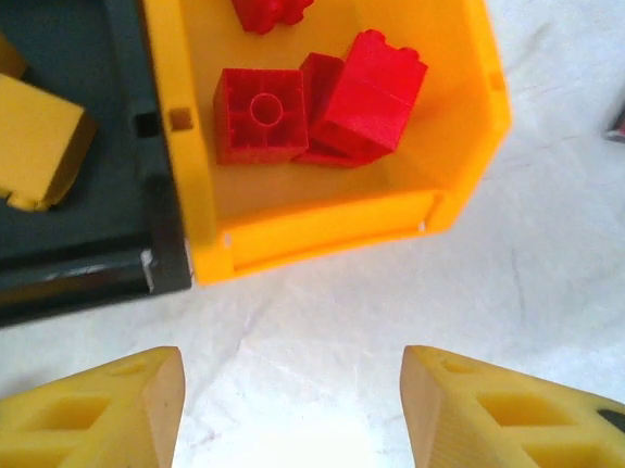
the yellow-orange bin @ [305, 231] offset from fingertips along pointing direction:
8.3 cm.
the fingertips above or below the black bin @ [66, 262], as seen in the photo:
Below.
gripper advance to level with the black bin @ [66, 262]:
5.8 cm.
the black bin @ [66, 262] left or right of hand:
Left.
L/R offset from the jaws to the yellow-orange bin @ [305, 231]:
0.7 cm right.
